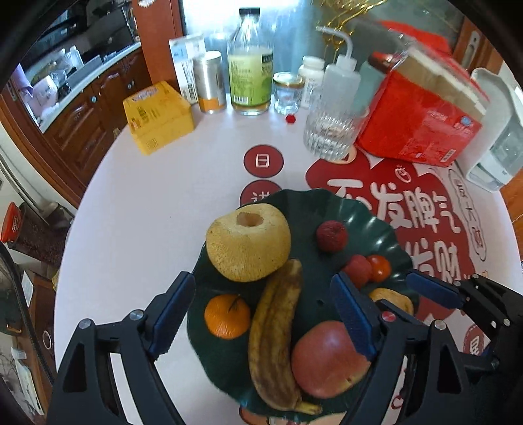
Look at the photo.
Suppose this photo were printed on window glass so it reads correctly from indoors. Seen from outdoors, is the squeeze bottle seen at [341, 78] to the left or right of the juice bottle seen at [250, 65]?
Left

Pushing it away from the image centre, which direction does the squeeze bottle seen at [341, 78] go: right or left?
Right

